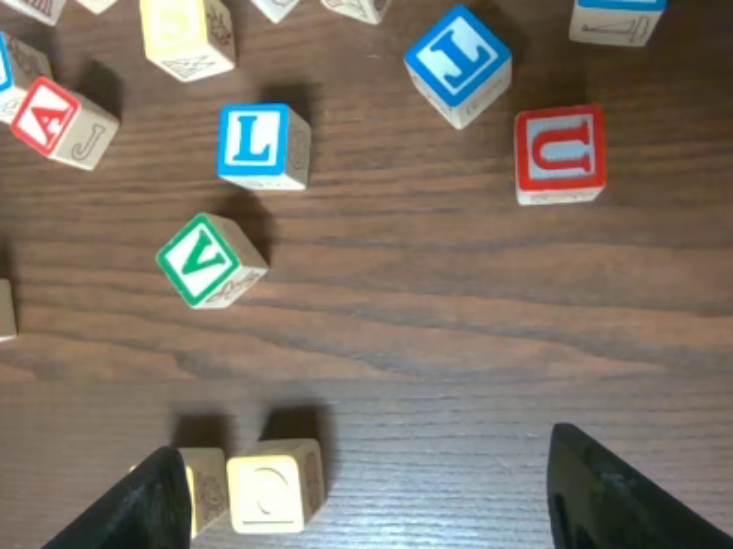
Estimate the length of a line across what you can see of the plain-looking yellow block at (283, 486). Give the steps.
Actual span ≈ 3.8 cm
Opposite edges: (231, 491), (322, 483)
Span in the image = √((322 − 231)² + (491 − 483)²) = 91 px
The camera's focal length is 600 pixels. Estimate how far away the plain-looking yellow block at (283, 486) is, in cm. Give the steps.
Distance from the camera = focal length × actual span / span in the image = 600 × 3.8 / 91 = 25.1 cm
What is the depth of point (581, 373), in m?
0.236
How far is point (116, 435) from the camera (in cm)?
28.7
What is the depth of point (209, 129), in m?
0.284
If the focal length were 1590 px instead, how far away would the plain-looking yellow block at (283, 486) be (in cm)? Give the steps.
Distance from the camera = focal length × actual span / span in the image = 1590 × 3.8 / 91 = 66.4 cm
